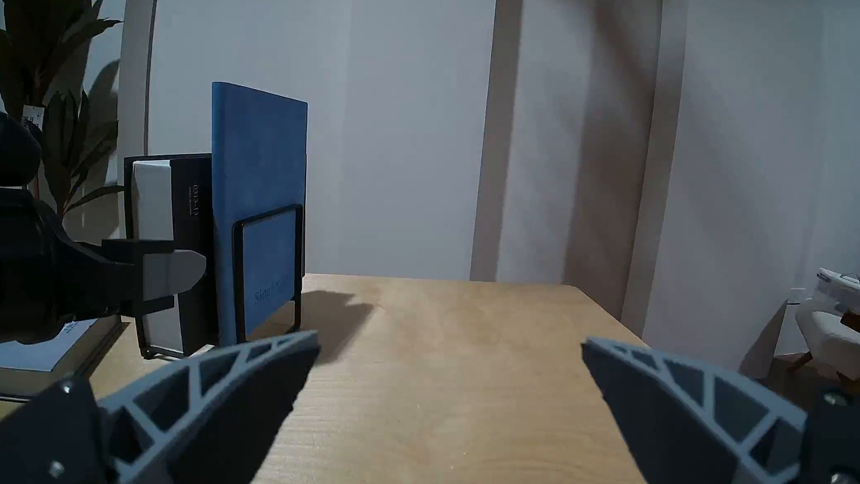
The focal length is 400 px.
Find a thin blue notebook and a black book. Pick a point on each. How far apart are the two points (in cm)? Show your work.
Thin blue notebook: pixel (259, 128), depth ≈ 32.8 cm
Black book: pixel (168, 188), depth ≈ 25.4 cm
Offset in the image plane ≈ 6.4 cm
Depth offset = 32.8 − 25.4 = 7.4 cm
Distance = √(offset in the image plane² + depth offset²) = √(6.4² + 7.4²) = 9.8 cm
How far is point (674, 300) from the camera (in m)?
1.655
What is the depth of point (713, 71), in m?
1.515
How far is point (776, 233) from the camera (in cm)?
168.9
